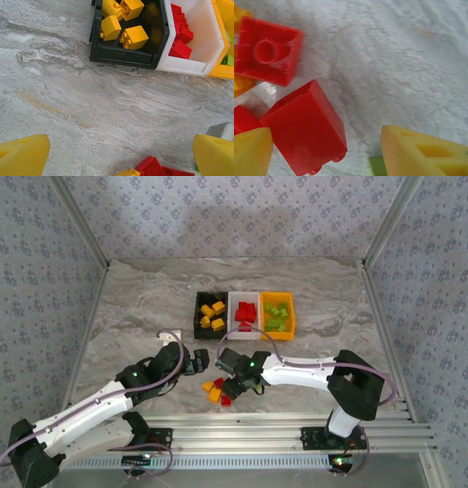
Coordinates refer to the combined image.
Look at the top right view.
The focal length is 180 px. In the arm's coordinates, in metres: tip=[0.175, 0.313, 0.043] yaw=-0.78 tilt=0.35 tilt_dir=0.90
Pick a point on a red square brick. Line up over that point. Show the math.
Red square brick: pixel (267, 51)
Spot straight below the gripper: (326, 134)
Gap right in the image: about -0.032 m
Gap up in the image: about 0.044 m
Image right, in the arm's axes = (cos(yaw), sin(yaw)) = (cos(-0.78), sin(-0.78)) = (0.711, -0.703)
Image up, in the arm's axes = (-sin(yaw), cos(yaw)) = (0.703, 0.711)
Move = gap right * image right + gap up * image up = -0.032 * (0.711, -0.703) + 0.044 * (0.703, 0.711) = (0.008, 0.054) m
New position = tip + move = (0.175, 0.313) + (0.008, 0.054) = (0.183, 0.367) m
Distance to move = sqrt(0.008^2 + 0.054^2) = 0.055 m
Lined up already (within 0.02 m)? 0.055 >= 0.02, so no
